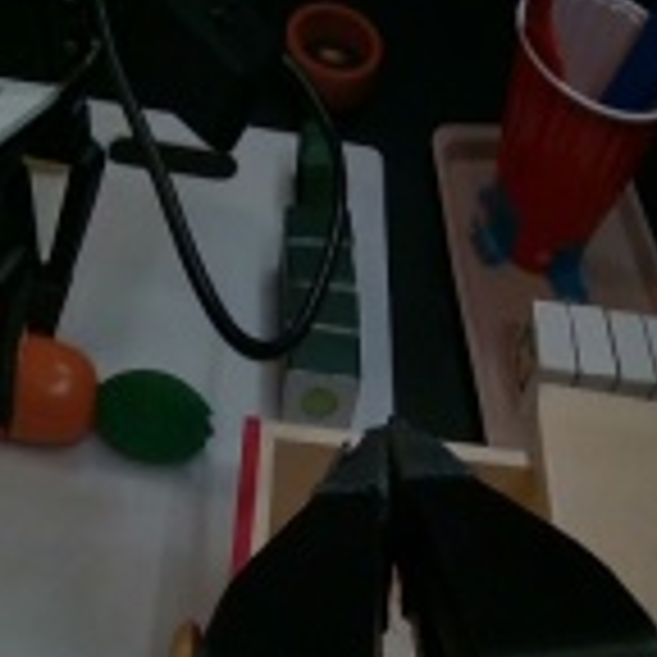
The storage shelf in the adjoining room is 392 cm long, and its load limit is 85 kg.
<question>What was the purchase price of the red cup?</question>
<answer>The price of the red cup cannot be determined from the photo.</answer>
<question>In this picture, how far from the camera is the carrot seen at 25,385?</question>
<answer>33.3 cm</answer>
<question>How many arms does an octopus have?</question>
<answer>An octopus has eight arms.</answer>
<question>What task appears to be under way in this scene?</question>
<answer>Possibly tabletop object manipulation</answer>
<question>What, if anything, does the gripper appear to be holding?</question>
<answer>Nothing visible</answer>
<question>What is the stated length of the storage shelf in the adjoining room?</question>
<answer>The storage shelf is stated to be 392 cm long.</answer>
